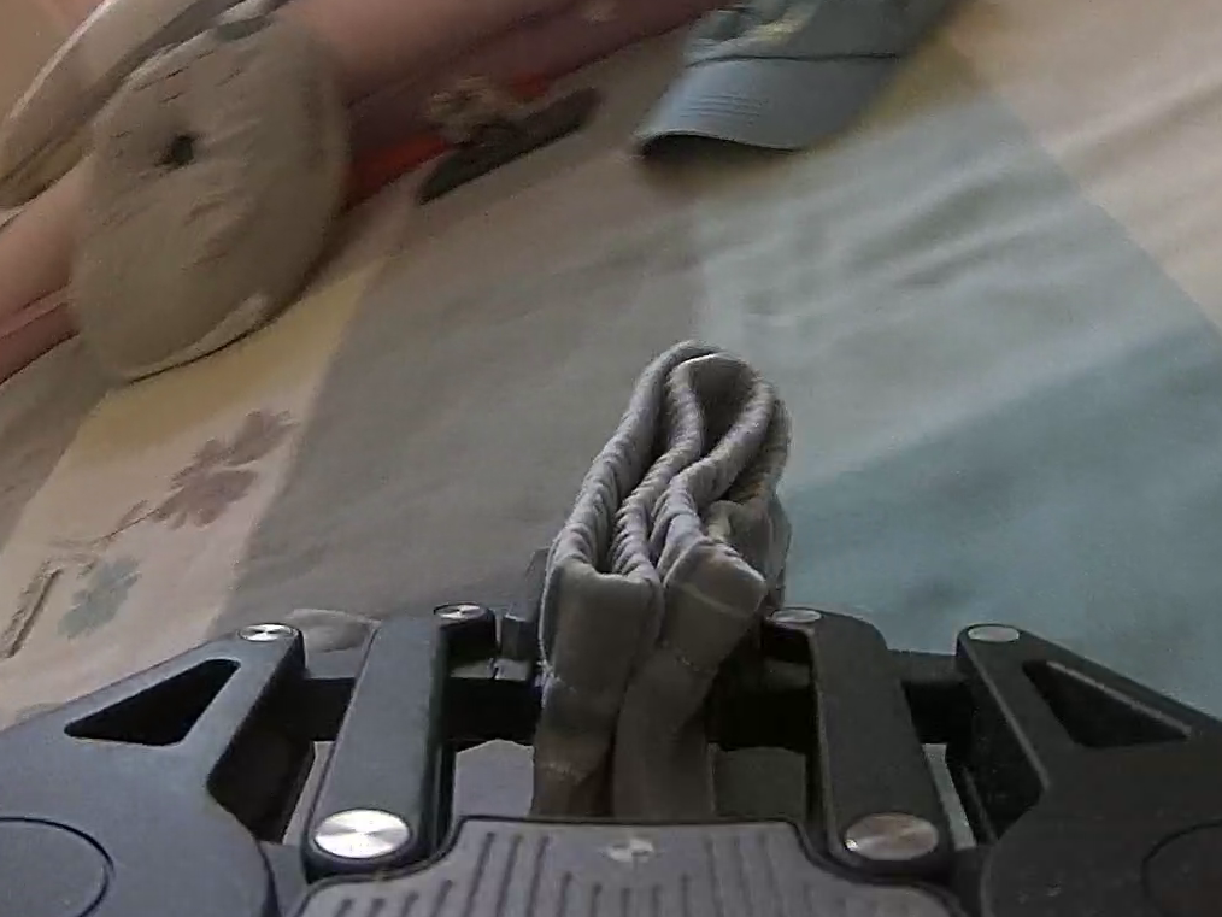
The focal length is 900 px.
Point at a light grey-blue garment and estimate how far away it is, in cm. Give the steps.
Location: (670, 553)
Edges: (547, 567), (772, 604)
Size in pixels = sqrt((772 - 547)**2 + (604 - 567)**2) = 228 px
True size ~ 2.6 cm
Distance = focal length * true size / size in pixels = 900 * 2.6 / 228 = 10.3 cm
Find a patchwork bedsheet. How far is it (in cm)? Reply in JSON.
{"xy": [1192, 330], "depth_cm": 24.0}
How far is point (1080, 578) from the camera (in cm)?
20.1
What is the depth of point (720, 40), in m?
0.559
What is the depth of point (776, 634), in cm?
9.9
